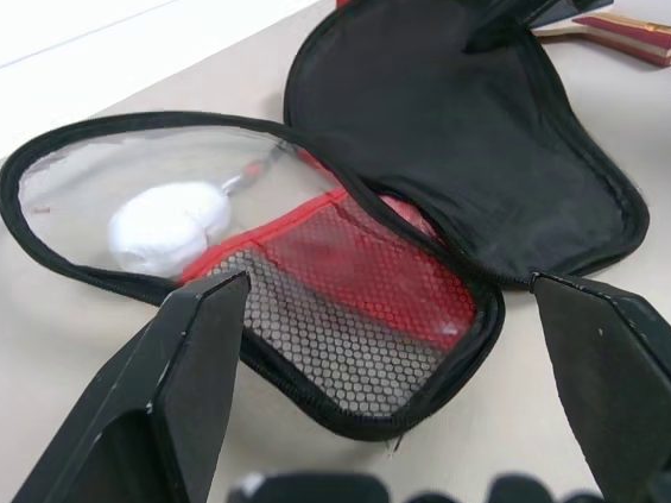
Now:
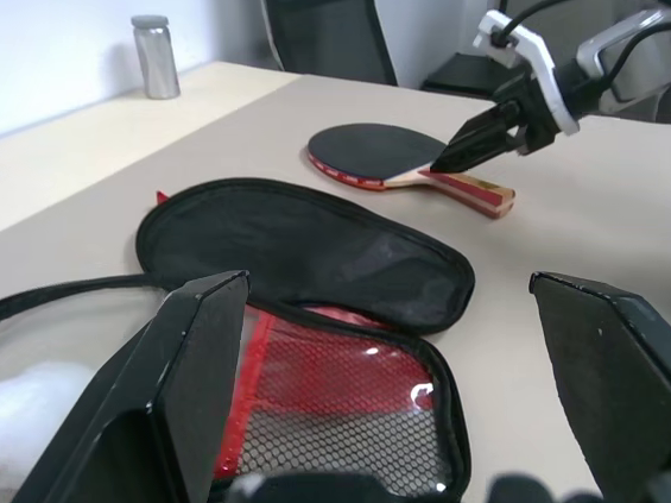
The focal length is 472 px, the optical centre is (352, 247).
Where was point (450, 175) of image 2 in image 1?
[607, 19]
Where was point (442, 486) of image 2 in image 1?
hidden
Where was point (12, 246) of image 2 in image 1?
[176, 89]
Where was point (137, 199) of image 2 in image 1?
[279, 52]
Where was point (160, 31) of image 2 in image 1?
out of view
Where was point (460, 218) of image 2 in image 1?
[619, 66]
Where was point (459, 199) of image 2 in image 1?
[617, 47]
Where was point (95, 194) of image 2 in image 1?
[242, 49]
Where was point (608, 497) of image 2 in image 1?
on the gripper
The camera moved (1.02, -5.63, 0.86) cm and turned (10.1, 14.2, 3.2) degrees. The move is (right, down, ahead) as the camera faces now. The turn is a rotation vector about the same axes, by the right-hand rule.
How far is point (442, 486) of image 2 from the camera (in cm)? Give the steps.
Match in image 1: hidden, so can't triangulate
Depth: about 21.7 cm
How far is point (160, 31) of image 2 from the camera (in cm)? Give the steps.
Match in image 1: out of view, so can't triangulate
Depth: about 64.1 cm
